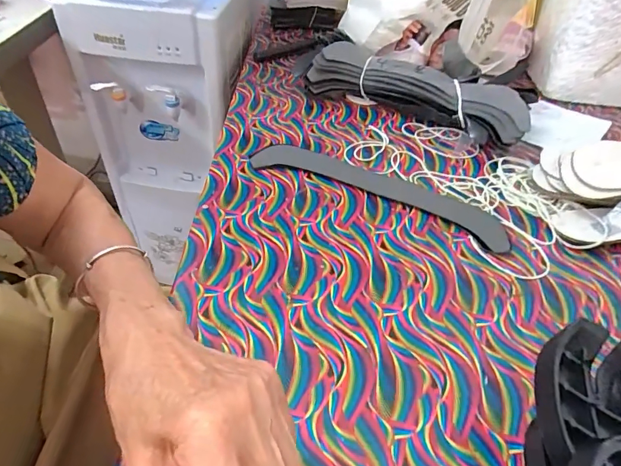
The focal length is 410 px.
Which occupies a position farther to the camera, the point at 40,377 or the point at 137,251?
the point at 40,377

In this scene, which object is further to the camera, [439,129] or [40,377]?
[439,129]

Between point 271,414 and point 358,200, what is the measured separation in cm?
30.8

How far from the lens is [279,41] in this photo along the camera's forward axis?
80.2 cm

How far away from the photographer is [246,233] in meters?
0.431

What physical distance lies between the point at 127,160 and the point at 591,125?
85.5 centimetres

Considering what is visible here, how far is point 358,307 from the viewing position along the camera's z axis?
15.07 inches

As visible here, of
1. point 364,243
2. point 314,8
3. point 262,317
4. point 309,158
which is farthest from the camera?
point 314,8

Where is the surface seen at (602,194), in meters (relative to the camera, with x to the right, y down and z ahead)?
(0.318, -0.044, 0.475)

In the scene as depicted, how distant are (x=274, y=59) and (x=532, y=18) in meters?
0.482

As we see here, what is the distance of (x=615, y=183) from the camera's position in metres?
0.479

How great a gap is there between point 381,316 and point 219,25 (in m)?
0.539

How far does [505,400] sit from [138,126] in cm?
76.6

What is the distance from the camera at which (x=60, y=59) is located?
102.1cm

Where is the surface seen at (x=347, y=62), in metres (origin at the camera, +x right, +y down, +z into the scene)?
(0.053, -0.255, 0.604)

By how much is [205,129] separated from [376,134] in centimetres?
38.7

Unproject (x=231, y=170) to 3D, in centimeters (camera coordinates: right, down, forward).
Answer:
(-9.9, -7.9, 49.9)

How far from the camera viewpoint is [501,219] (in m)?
0.483

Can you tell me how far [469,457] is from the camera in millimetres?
307

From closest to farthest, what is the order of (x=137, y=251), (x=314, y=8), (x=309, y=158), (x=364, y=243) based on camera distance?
(x=137, y=251) → (x=364, y=243) → (x=309, y=158) → (x=314, y=8)

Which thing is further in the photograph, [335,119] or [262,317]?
[335,119]

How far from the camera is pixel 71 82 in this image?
107.2 centimetres

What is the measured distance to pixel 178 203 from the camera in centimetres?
91.2
